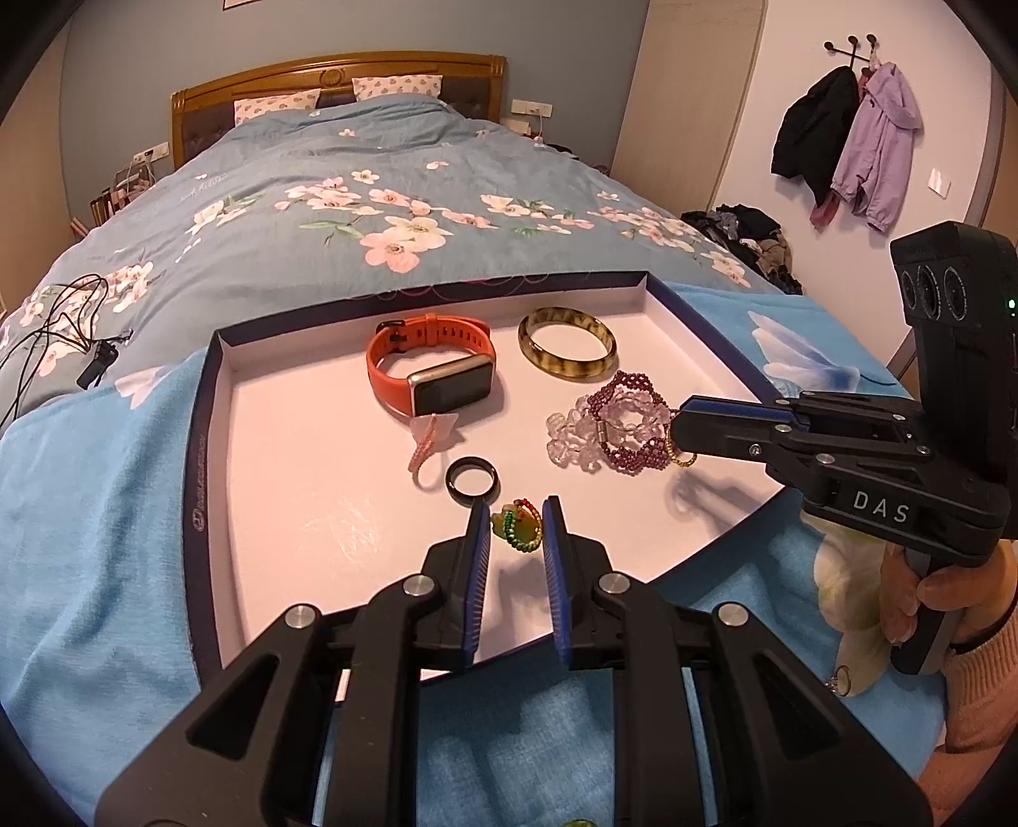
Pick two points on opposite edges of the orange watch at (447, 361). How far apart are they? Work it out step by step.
Actual span ≈ 6.0 cm
Opposite edges: (368, 371), (495, 356)
Span in pixels = √((495 − 368)² + (371 − 356)²) = 128 px
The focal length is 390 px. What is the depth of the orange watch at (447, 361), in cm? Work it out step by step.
Distance = focal length × actual span ÷ span in pixels = 390 × 6.0 ÷ 128 = 18.3 cm
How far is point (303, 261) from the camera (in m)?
0.361
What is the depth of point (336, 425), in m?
0.173
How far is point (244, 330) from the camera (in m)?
0.173
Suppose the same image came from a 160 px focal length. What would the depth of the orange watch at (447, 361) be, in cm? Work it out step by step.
Distance = focal length × actual span ÷ span in pixels = 160 × 6.0 ÷ 128 = 7.5 cm
